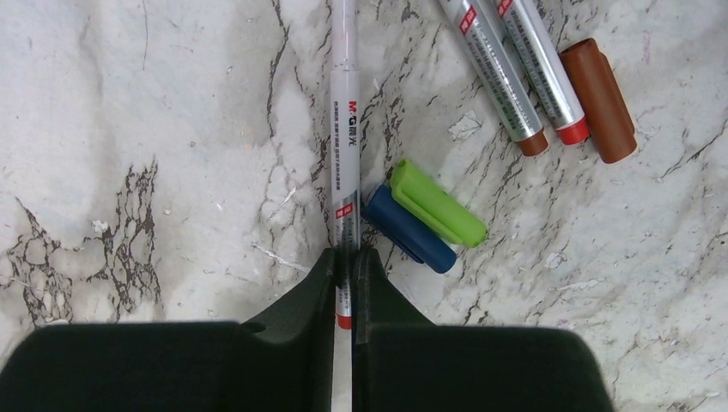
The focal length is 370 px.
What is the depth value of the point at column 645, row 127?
5.3 inches
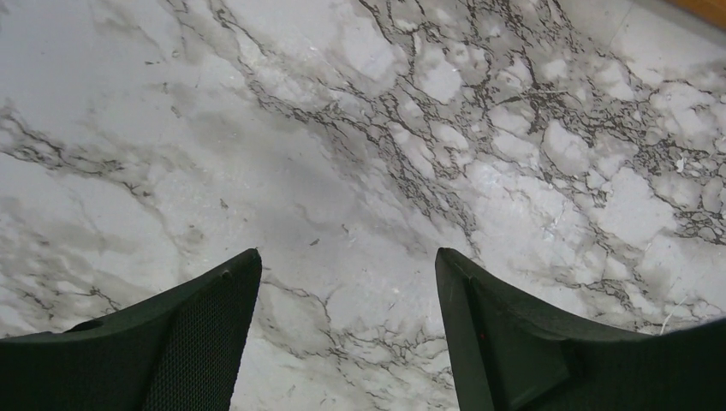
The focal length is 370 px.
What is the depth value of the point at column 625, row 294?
10.2 inches
